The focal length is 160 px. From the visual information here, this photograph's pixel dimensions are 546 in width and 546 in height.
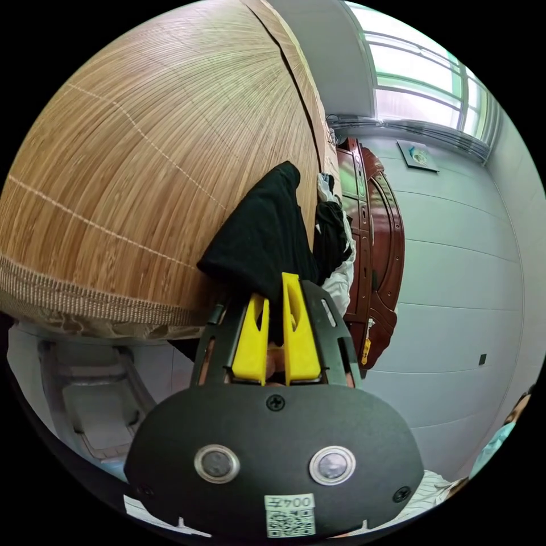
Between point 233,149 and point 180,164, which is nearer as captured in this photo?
point 180,164

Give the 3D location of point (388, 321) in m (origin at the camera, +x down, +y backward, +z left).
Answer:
(0.377, -1.170, -0.982)

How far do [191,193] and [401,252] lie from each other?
5.664ft

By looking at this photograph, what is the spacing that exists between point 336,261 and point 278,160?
54.8 cm

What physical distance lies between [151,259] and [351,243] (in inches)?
37.93

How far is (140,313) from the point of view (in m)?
0.092

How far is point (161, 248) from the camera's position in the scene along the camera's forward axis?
108 mm

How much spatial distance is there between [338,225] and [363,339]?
0.918m

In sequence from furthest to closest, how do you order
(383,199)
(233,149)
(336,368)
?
(383,199) > (233,149) > (336,368)

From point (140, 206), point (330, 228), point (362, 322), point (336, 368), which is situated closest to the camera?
point (336, 368)

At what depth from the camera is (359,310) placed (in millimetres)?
1132

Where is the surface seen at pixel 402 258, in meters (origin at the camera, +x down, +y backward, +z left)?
(-0.192, -1.249, -1.222)

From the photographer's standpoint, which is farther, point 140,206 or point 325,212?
point 325,212

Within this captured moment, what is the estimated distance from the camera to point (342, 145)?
5.169 ft

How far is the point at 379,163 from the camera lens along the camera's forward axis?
1.493 m

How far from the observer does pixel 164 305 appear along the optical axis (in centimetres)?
11.2

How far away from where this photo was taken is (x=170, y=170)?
3.97 inches

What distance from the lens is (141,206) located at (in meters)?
0.086

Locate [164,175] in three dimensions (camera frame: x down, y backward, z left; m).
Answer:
(-0.085, -0.097, 0.092)

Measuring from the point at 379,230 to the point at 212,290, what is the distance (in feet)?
5.406

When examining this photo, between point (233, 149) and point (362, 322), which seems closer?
point (233, 149)

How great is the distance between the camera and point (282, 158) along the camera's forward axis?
0.326m

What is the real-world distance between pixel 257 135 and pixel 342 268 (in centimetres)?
71.6
